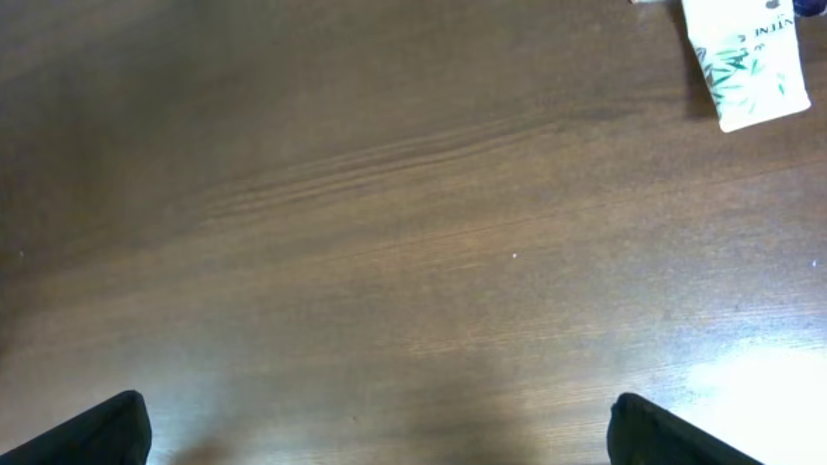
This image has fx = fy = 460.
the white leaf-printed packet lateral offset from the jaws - right 11.0 in
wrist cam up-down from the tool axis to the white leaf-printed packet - up 3.2 in
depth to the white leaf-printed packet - 13.6 in
